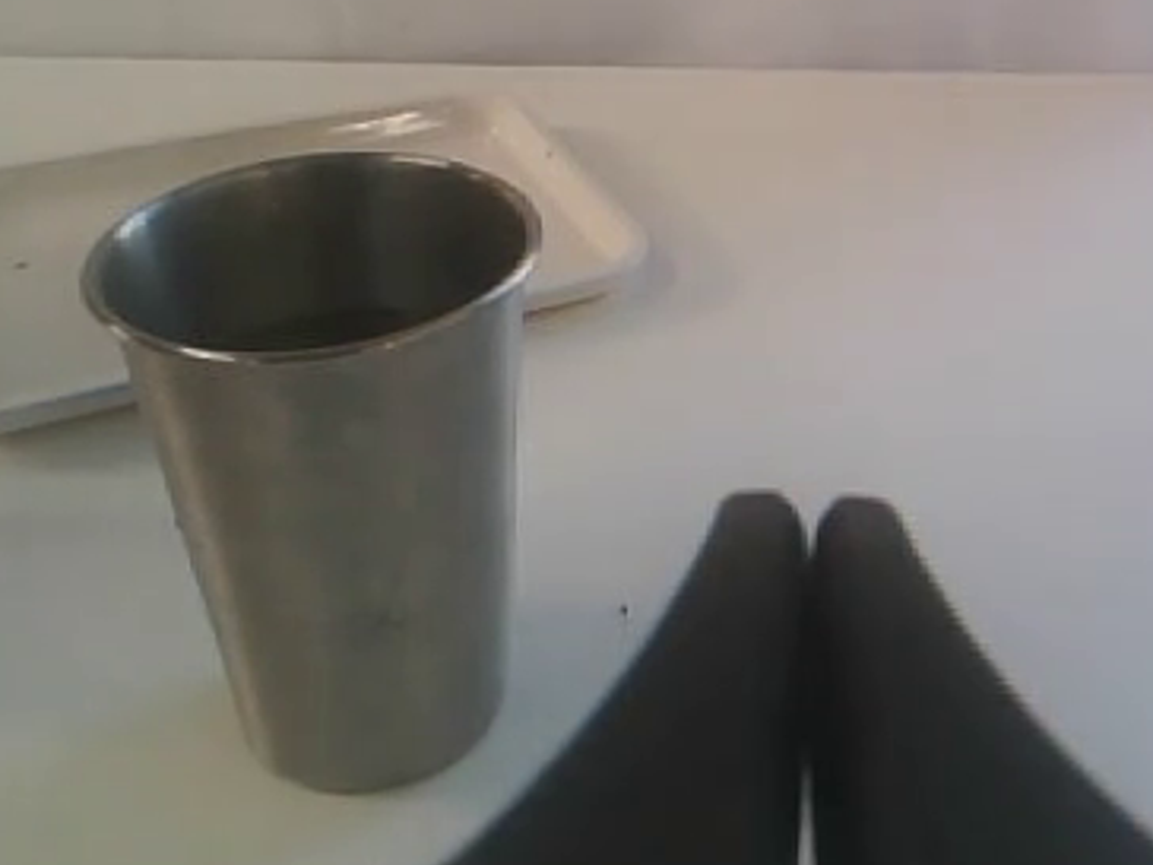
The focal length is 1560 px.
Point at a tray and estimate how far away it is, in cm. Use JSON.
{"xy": [1, 289], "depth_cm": 55.2}
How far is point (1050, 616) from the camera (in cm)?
41.1
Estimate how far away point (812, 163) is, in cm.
65.9
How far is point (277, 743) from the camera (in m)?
0.35
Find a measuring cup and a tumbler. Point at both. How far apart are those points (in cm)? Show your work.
Measuring cup: pixel (350, 527), depth ~ 31.2 cm
Tumbler: pixel (334, 464), depth ~ 30.2 cm
Offset across the image ~ 1.4 cm
Depth offset = 31.2 - 30.2 = 1.0 cm
Distance = sqrt(offset across the image**2 + depth offset**2) = sqrt(1.4**2 + 1.0**2) = 1.7 cm
